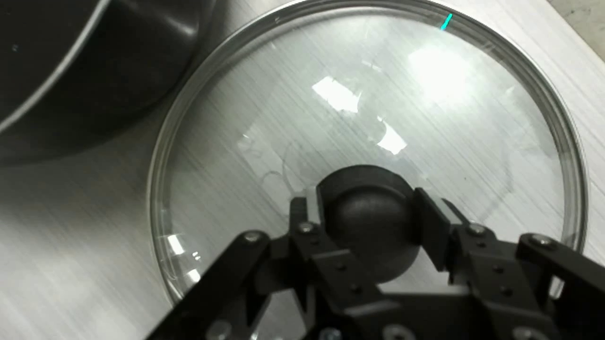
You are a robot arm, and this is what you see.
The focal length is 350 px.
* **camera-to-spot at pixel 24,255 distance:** 24 cm
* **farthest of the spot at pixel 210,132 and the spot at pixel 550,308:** the spot at pixel 210,132
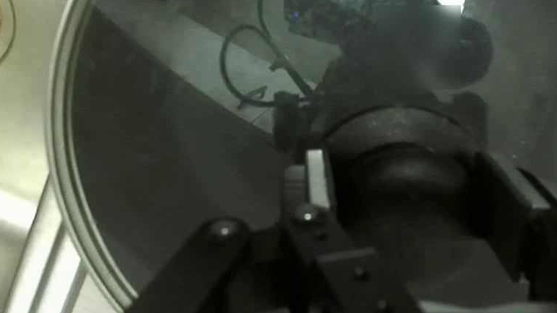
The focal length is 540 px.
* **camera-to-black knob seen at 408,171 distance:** 15 cm
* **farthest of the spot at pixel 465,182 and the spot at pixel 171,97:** the spot at pixel 171,97
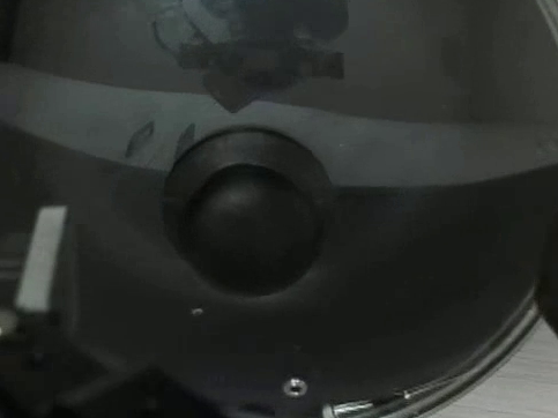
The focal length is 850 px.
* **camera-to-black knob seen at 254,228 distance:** 28 cm
